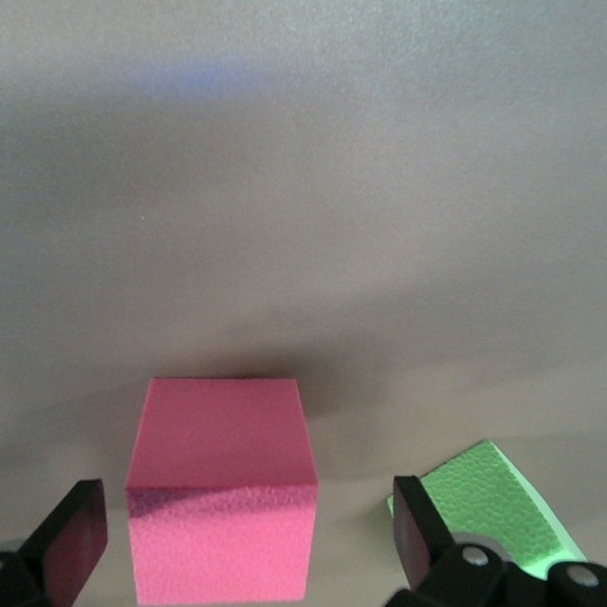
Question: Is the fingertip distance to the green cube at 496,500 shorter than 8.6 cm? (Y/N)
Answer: N

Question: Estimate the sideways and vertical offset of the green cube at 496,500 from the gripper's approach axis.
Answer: 10.1 cm right and 2.7 cm down

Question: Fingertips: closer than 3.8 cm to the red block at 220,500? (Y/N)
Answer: Y

